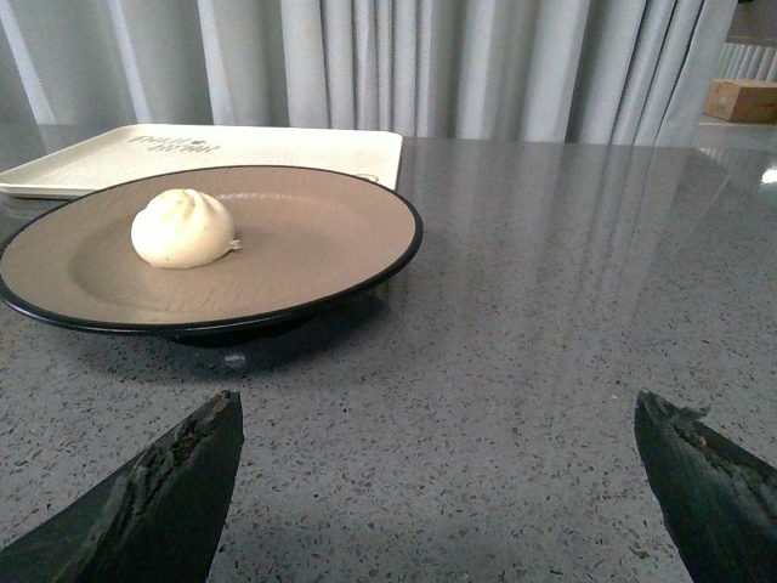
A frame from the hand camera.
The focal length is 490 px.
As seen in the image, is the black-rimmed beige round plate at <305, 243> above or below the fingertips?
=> The black-rimmed beige round plate at <305, 243> appears above the fingertips in the image.
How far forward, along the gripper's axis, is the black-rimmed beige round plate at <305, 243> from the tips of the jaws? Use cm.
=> 21.5 centimeters in the pointing direction.
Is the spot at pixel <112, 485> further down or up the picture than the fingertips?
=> In the picture, the spot at pixel <112, 485> appears further down.
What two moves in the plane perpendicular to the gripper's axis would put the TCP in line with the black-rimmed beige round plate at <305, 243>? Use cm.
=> It's 6.3 centimeters to the left and 5.8 centimeters down in the gripper's frame.
